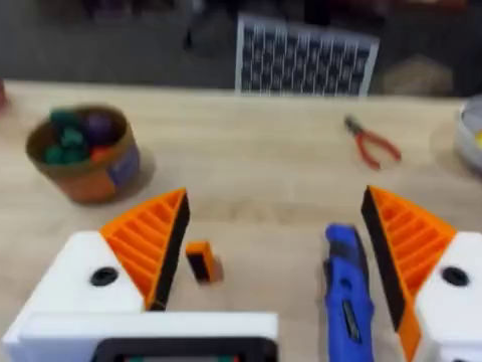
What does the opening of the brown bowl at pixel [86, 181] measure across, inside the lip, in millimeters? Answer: 125
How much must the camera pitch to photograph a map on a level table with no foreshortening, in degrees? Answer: 42
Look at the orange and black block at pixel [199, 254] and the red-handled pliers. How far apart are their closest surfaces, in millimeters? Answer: 297
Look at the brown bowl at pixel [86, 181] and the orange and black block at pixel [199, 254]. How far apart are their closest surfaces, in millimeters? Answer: 179
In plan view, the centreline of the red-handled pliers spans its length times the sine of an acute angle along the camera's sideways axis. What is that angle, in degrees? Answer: 17
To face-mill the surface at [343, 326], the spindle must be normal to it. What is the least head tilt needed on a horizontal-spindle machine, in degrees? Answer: 68
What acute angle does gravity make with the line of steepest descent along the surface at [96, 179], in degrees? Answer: 7
